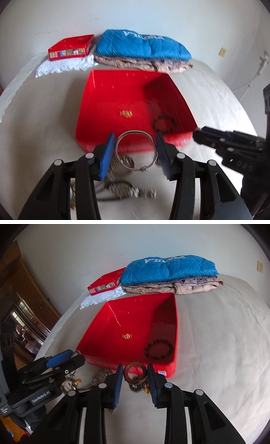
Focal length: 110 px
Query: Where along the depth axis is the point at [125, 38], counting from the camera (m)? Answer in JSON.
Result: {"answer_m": 0.437}
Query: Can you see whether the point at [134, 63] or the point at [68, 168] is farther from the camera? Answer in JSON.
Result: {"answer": "point at [134, 63]"}
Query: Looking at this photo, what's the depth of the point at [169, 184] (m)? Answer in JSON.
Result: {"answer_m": 0.189}
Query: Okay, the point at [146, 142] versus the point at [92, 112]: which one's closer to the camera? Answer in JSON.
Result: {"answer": "point at [146, 142]"}
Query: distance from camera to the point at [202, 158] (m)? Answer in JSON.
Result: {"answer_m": 0.233}
